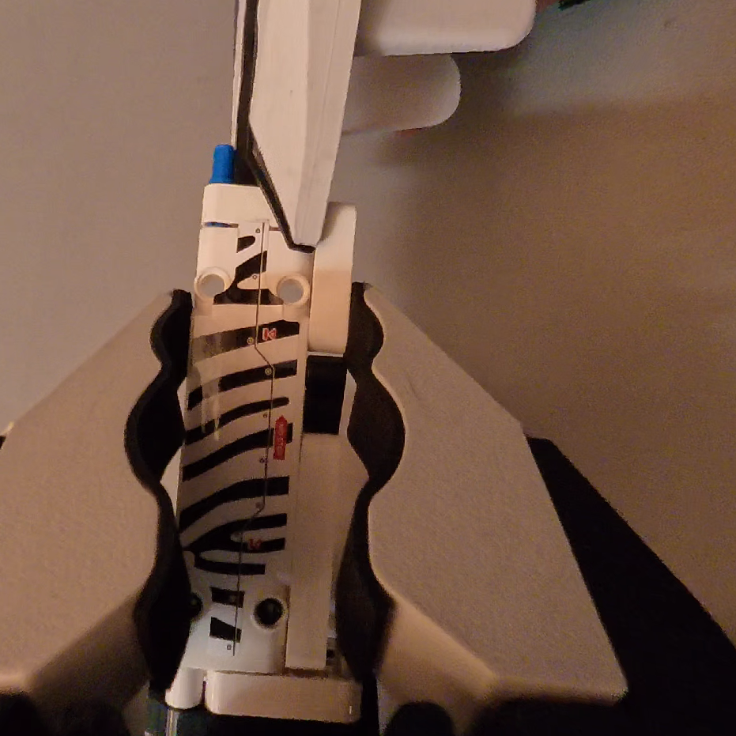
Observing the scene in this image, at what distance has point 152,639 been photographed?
0.220 feet

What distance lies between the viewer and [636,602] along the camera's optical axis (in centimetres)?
7.7

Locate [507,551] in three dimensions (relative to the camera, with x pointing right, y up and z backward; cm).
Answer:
(1.6, -2.3, -8.2)

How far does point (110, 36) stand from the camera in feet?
0.887

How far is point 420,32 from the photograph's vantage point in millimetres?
132

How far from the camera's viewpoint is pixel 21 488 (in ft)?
0.260

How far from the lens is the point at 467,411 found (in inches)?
4.08

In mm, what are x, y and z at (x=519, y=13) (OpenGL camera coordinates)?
(29, 74, -142)

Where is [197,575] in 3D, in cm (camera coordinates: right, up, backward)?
(-3.4, -4.0, -11.9)

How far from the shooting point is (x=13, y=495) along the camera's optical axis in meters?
0.078

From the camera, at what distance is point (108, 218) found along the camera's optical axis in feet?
0.844

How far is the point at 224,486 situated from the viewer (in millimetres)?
122
